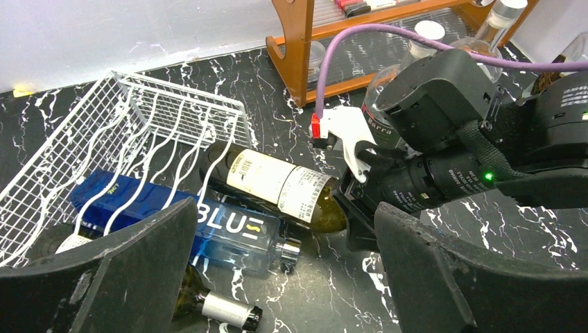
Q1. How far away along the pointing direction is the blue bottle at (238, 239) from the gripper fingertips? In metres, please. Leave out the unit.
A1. 0.089

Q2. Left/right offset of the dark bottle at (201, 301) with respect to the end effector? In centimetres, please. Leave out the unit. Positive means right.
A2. -10.1

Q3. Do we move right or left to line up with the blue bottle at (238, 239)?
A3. left

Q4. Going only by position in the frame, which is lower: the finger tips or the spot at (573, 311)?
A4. The spot at (573, 311)

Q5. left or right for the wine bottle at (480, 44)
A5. right

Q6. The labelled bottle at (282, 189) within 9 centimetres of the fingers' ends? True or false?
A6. False

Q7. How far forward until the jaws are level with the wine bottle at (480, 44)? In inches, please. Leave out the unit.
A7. 12.6

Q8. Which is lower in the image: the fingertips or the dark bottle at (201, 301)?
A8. The dark bottle at (201, 301)

